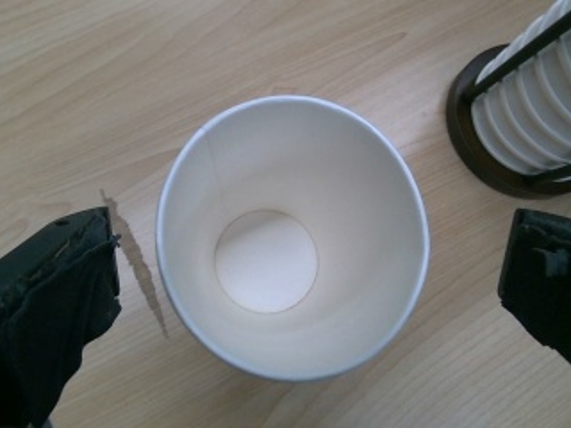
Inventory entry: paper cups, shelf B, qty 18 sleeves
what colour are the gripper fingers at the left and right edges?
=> Black or very dark
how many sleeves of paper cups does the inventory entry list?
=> The entry lists 18 sleeves of paper cups.
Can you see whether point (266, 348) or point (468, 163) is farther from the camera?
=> Point (468, 163) lies farther out.
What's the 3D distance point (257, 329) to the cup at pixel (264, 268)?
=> About 5.5 cm.
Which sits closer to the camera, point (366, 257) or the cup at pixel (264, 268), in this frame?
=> Point (366, 257) is the nearer one.
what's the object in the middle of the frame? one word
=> Cup
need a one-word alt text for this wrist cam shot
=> Cup
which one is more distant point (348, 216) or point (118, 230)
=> My answer is point (118, 230).
